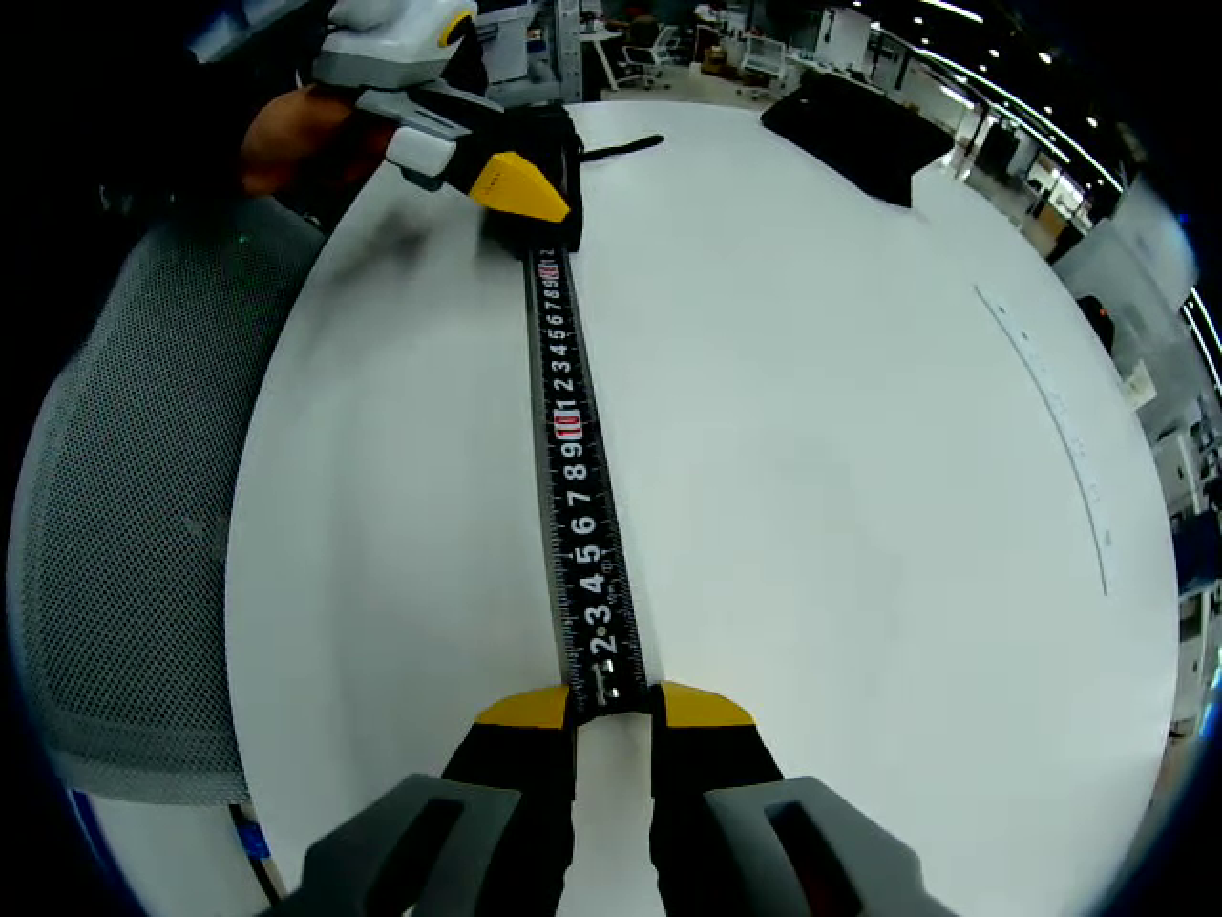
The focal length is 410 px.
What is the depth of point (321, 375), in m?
0.178
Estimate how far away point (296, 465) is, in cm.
15.7
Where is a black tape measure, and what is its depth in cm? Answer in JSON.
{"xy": [592, 593], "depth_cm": 11.9}
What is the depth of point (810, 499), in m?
0.151
